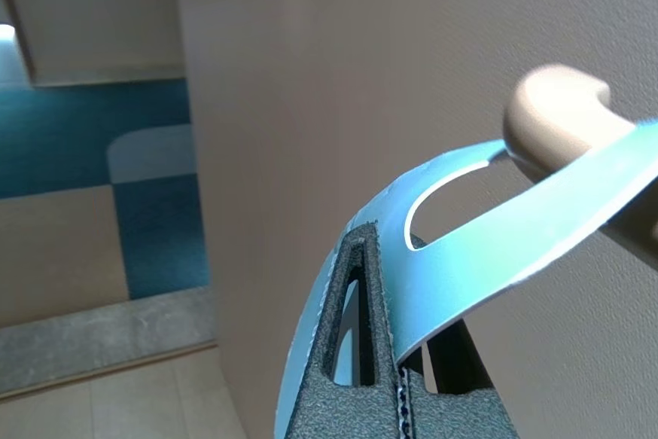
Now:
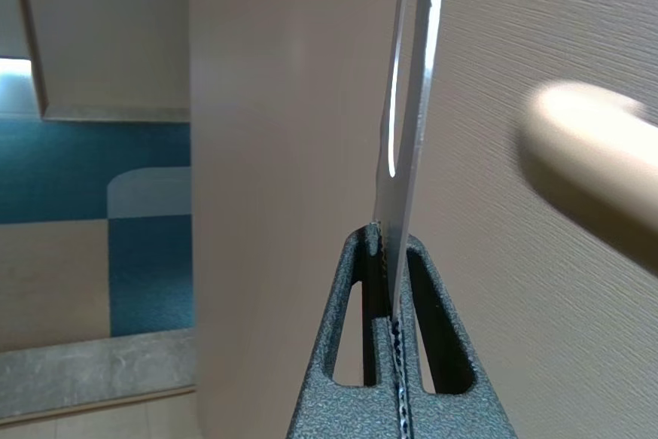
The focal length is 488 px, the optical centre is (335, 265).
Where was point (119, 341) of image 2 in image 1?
[138, 303]
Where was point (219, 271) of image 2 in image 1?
[231, 231]
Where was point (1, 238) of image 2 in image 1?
[10, 211]
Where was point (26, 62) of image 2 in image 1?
[8, 27]
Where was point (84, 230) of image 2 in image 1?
[90, 197]
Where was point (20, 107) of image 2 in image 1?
[8, 75]
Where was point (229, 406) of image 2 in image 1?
[252, 358]
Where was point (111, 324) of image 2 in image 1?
[129, 288]
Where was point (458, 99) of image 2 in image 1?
[457, 64]
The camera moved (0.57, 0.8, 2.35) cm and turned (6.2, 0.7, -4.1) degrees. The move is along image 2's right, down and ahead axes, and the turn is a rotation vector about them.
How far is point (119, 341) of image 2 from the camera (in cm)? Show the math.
Match in image 1: (138, 303)
Lens distortion: small
Without the rotation = (138, 303) rotated by (-6.2, -0.7, 4.1) degrees = (124, 342)
Parallax in x = 124 - 119 = 5 px, too small to triangulate
Estimated depth: about 134.0 cm
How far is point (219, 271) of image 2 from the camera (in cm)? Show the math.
Match in image 1: (231, 231)
Lens distortion: small
Without the rotation = (231, 231) rotated by (-6.2, -0.7, 4.1) degrees = (226, 276)
Parallax in x = 226 - 219 = 7 px, too small to triangulate
Estimated depth: about 74.2 cm
